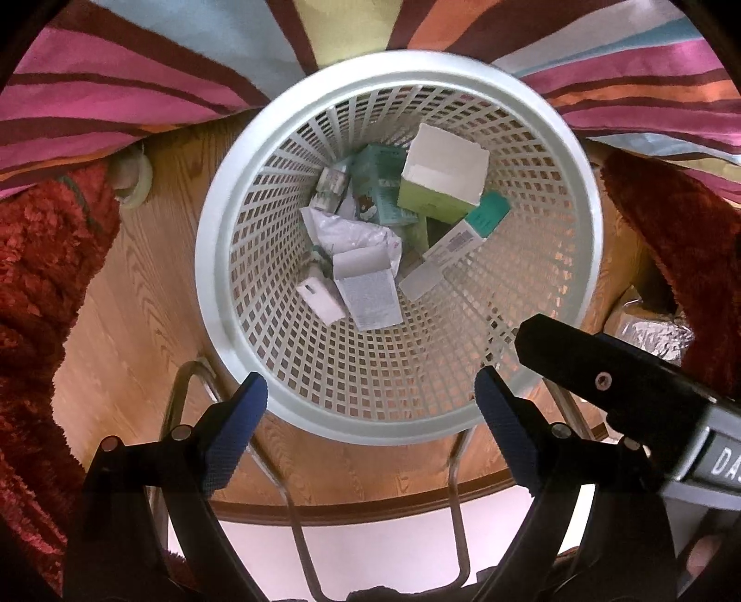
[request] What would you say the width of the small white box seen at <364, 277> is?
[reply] 4.4 cm
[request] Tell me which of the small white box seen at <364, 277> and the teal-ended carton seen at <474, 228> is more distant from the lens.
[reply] the small white box
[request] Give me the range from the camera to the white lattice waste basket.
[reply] 22.7 cm
